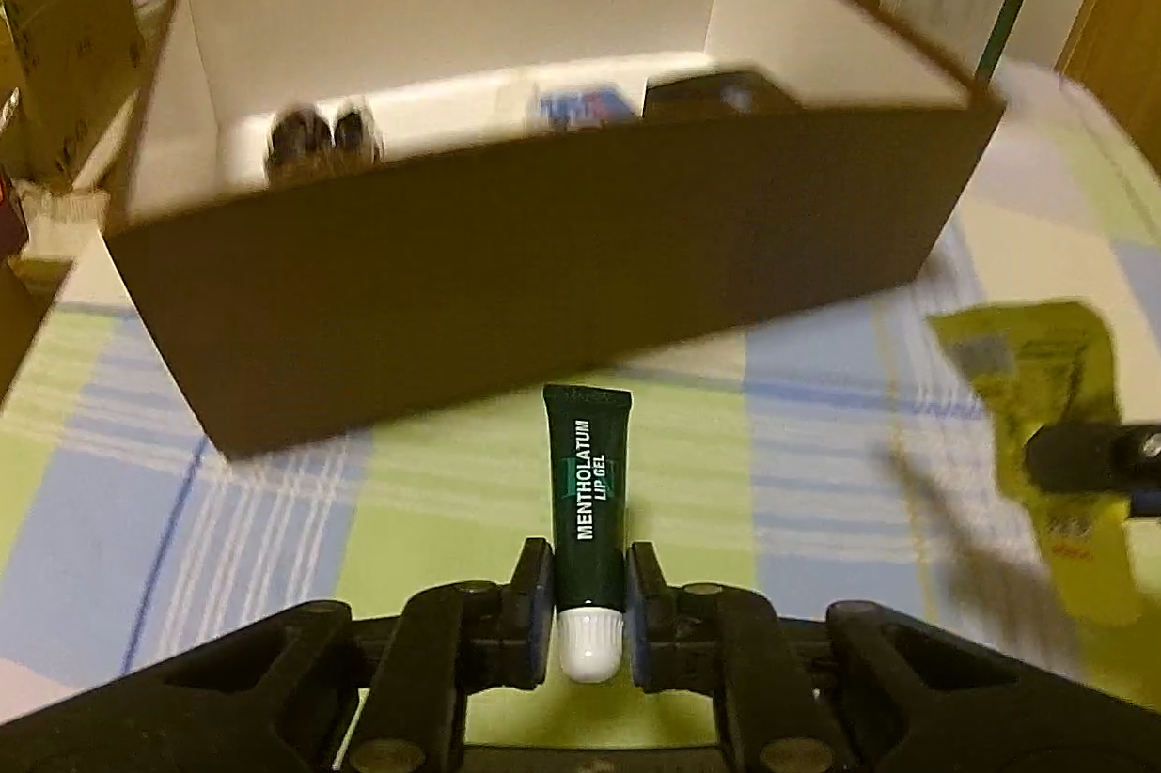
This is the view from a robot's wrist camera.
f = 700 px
- Determine the bigger item in real life: the brown box seen at (477, 263) or the lip gel tube.
- the brown box
- Toward the lip gel tube in the image: is the brown box seen at (477, 263) moved up or down?
- down
